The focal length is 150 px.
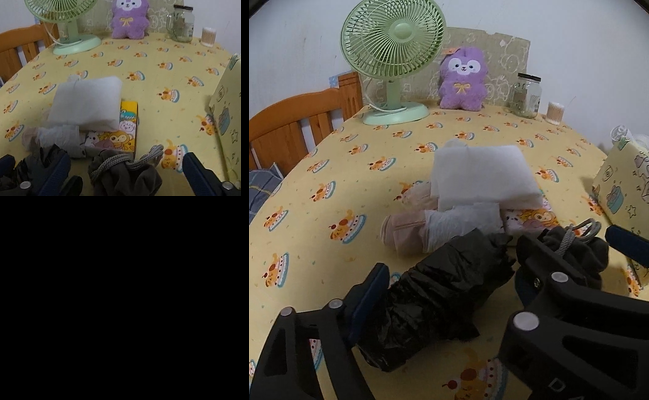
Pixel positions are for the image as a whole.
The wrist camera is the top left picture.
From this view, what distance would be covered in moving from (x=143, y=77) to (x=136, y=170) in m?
0.205

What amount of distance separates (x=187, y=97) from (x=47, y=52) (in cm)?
47.7

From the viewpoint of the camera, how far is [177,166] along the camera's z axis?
13.7cm

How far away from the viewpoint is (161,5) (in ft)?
1.672

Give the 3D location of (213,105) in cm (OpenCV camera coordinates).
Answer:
(12.7, 0.8, 17.7)

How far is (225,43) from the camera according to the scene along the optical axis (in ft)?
1.775

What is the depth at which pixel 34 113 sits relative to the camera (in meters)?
0.219

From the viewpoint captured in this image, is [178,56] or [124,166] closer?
[124,166]

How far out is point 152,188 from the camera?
9.1 centimetres

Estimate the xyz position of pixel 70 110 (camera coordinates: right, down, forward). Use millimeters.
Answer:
(-55, 13, 158)

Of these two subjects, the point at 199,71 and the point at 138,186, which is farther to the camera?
the point at 199,71

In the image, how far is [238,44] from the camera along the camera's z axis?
0.524 m

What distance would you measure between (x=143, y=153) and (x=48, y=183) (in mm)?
108

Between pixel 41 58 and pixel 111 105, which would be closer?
pixel 111 105

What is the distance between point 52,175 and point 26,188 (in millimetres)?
21

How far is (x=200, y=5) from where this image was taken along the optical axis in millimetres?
472

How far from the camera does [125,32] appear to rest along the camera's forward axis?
495 mm
